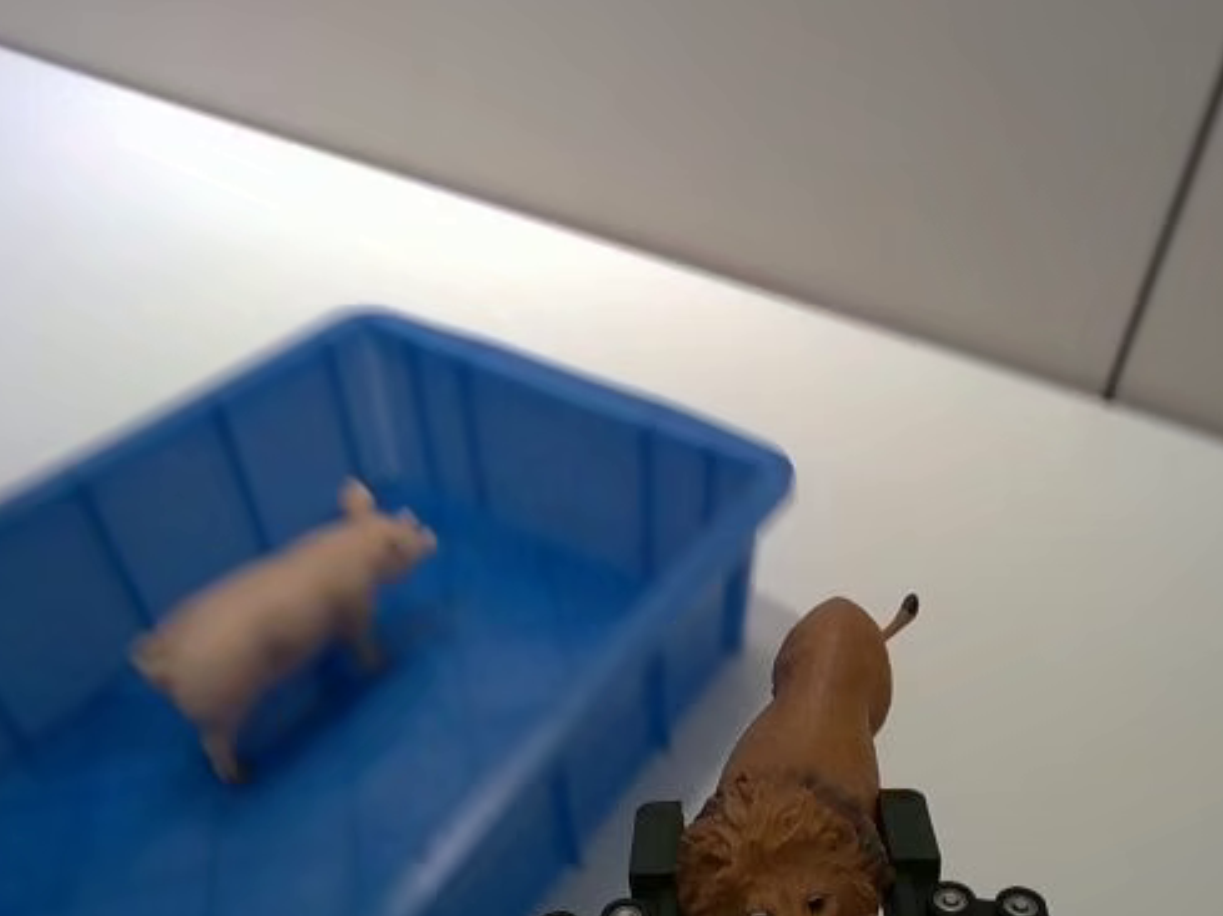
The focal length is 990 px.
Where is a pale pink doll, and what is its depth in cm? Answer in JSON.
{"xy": [278, 625], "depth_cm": 27.1}
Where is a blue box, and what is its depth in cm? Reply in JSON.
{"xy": [635, 462], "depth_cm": 32.5}
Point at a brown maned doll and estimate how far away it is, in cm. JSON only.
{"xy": [799, 794], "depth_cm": 15.8}
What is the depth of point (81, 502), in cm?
27.4
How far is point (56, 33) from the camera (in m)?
0.689
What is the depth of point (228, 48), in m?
0.622
